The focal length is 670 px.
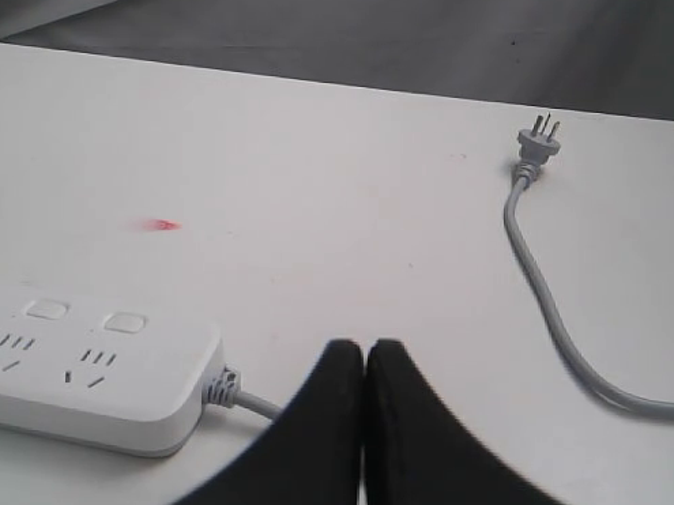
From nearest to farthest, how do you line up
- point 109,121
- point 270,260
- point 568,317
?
point 568,317, point 270,260, point 109,121

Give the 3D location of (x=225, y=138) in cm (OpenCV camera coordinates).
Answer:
(-9.6, -9.9, 57.9)

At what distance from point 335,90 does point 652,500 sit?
0.485 metres

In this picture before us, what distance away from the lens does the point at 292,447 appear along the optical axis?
0.081 metres

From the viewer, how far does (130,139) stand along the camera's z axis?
1.865 feet

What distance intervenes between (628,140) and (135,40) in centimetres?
93.9

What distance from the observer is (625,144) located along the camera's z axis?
603mm

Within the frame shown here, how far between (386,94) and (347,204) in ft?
0.716

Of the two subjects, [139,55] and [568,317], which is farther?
[139,55]

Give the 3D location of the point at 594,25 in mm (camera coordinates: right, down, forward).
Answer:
(430, -380, 1110)

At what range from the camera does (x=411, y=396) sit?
0.095 meters

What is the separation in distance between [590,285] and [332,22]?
2.856 ft

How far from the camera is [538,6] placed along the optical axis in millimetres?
1110

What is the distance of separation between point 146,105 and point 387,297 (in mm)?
338

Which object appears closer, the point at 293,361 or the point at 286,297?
the point at 293,361

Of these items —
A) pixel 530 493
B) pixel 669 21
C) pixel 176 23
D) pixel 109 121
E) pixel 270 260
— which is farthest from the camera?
pixel 176 23

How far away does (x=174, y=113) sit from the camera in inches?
24.21

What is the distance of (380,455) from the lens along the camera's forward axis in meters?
0.091

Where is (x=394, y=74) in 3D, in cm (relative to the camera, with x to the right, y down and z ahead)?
(10.4, -32.6, 121.5)

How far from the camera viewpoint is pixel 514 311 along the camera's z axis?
1.347 ft

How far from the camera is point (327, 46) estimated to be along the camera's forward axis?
1201 mm

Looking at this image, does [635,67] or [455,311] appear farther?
[635,67]

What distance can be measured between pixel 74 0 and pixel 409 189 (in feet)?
3.121
